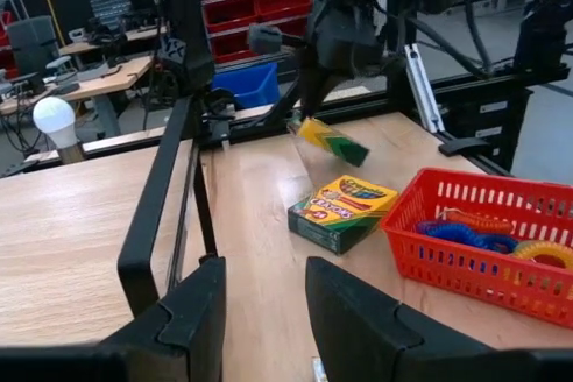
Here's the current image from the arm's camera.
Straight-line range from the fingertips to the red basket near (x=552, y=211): thirty-two centimetres.
